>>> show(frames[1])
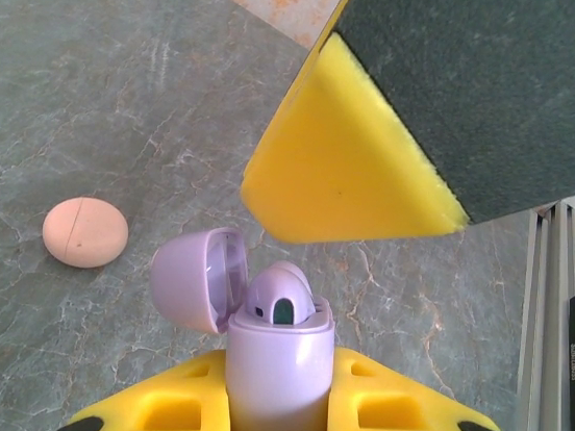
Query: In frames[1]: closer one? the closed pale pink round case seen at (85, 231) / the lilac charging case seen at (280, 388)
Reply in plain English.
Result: The nearer one is the lilac charging case.
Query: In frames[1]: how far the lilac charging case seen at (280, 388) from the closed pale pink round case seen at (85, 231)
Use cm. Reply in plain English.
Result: That's roughly 21.5 centimetres.
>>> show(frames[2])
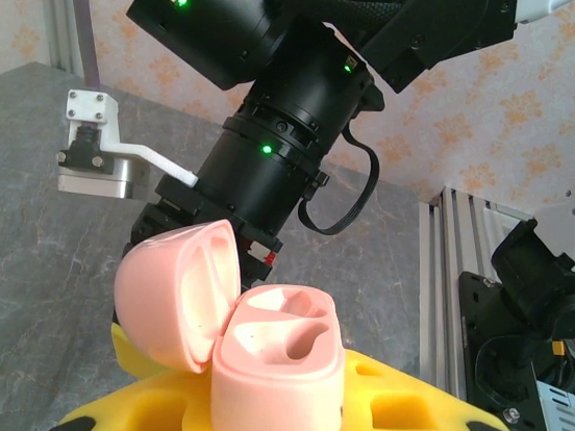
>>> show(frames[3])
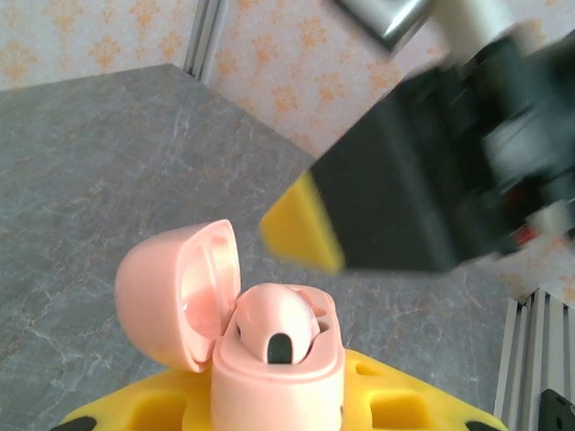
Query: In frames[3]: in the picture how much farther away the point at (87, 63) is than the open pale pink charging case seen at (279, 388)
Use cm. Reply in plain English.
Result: The gap is 56.3 centimetres.
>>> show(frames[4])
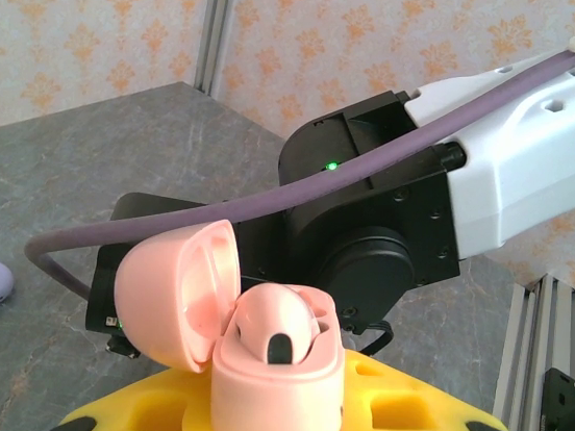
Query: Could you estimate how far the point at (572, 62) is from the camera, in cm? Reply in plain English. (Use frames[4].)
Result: Close to 14.9 centimetres.
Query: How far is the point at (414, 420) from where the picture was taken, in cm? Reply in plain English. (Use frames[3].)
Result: Roughly 6.8 centimetres.
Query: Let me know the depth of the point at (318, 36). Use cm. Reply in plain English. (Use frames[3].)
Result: That's 68.3 centimetres.
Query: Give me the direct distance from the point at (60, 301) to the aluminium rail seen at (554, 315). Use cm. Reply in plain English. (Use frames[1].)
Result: Approximately 45.0 centimetres.
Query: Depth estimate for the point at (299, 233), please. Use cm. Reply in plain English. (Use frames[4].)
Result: Depth: 15.0 centimetres.
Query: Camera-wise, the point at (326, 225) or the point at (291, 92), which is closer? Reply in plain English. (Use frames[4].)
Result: It's the point at (326, 225).
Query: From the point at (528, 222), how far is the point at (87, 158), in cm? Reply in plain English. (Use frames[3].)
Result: ~48.3 centimetres
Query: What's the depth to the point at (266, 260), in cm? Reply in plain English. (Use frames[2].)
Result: 19.4 centimetres, roughly.
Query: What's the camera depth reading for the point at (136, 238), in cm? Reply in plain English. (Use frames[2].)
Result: Estimated at 18.9 centimetres.
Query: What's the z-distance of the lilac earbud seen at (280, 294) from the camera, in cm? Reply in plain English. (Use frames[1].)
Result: The depth is 7.1 centimetres.
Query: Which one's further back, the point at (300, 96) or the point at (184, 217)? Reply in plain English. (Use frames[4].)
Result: The point at (300, 96) lies farther out.
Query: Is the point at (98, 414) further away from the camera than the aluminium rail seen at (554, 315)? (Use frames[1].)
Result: no
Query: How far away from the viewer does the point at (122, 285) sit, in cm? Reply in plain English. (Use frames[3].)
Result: It's roughly 6.0 centimetres from the lens.
